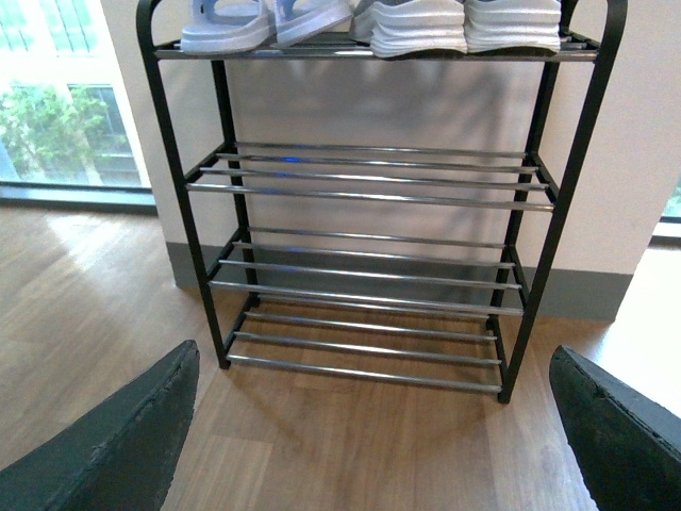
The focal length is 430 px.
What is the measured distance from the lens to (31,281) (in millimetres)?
1043

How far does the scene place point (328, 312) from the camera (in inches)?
36.92

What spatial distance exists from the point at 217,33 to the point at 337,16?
0.139 metres

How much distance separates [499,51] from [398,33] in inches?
4.17

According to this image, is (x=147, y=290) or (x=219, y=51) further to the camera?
(x=147, y=290)

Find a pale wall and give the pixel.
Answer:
(426, 106)

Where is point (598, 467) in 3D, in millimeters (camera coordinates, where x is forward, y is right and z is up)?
(82, 50, -41)

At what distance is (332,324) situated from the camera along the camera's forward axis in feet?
2.887

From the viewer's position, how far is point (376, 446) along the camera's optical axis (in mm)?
671

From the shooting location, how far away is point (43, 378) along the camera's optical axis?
81.0 centimetres

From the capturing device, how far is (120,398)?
0.074 meters

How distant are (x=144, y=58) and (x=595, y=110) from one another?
52.2 cm

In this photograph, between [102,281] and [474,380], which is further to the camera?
[102,281]

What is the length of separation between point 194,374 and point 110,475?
1.22 inches

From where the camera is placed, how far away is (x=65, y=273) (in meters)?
1.077

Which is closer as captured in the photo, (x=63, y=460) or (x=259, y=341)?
(x=63, y=460)

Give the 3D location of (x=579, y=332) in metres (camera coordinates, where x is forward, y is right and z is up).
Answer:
(0.878, 0.498, -0.151)

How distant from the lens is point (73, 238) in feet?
3.969
